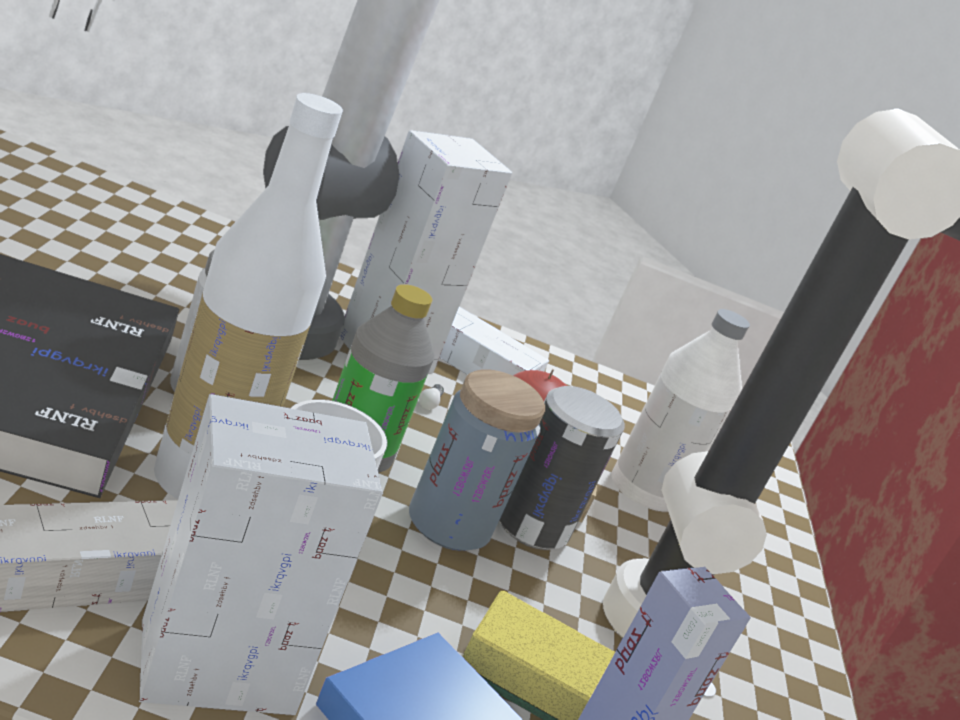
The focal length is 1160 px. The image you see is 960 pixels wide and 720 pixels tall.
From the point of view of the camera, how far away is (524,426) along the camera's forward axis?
33.46 inches

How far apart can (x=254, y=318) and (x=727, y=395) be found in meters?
0.44

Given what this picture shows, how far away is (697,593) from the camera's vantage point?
667 mm

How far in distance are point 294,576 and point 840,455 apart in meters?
1.98

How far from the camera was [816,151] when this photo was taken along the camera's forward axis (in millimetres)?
3579

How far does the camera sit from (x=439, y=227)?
1027 mm

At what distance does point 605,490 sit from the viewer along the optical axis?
3.477 ft

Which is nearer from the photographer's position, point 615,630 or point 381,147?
point 615,630

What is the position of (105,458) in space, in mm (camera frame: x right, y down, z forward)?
(-255, 67, 792)

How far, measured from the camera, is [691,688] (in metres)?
0.68

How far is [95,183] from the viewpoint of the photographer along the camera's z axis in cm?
122.9

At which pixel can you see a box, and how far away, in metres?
[256,556], 0.630 metres

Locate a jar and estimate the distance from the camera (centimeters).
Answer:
[476, 460], 85.6 centimeters

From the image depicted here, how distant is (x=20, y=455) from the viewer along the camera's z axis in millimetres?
791

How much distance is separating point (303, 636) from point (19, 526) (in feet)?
0.61

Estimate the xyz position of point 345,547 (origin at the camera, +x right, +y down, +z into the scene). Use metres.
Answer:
(-0.074, 0.103, 0.640)

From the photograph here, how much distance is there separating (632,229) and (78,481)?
3539 millimetres

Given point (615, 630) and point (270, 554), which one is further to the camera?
point (615, 630)

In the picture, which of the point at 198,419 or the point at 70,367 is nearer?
the point at 198,419
